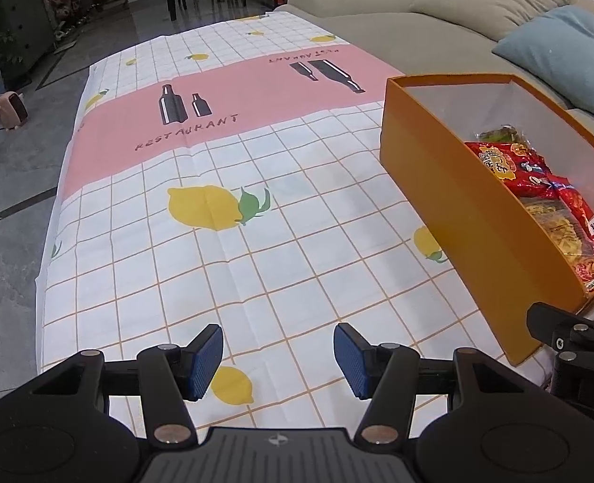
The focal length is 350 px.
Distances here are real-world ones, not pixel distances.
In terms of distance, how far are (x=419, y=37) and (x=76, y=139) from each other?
0.846 metres

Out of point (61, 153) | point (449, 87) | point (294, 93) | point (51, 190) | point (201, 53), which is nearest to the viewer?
point (449, 87)

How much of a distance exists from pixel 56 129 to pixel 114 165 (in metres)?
1.444

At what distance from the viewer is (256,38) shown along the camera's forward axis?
0.802 metres

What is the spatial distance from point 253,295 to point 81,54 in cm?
331.3

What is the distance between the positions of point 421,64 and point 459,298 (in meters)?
0.569

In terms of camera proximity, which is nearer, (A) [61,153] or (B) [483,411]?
(B) [483,411]

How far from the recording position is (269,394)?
0.257 metres

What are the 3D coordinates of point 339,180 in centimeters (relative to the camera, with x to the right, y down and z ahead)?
(5.0, -7.2, 41.4)

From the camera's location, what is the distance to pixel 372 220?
0.372 metres

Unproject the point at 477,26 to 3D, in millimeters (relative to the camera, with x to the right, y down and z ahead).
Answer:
(534, -625, 790)

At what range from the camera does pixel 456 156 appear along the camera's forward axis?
0.915ft

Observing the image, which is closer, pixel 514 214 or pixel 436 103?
pixel 514 214

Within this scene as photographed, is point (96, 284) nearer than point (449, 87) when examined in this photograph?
Yes

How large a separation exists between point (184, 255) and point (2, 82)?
271.7cm

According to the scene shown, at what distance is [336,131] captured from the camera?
1.590 feet

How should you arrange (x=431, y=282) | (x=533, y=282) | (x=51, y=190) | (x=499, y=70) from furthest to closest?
(x=51, y=190), (x=499, y=70), (x=431, y=282), (x=533, y=282)

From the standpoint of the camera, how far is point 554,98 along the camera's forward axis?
57.7 cm

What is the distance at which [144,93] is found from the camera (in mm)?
623

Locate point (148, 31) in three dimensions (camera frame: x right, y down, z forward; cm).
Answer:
(-130.0, -190.2, 255.5)

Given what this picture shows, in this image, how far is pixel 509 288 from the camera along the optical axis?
247 mm

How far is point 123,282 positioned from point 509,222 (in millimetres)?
359

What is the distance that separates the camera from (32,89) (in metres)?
1.992
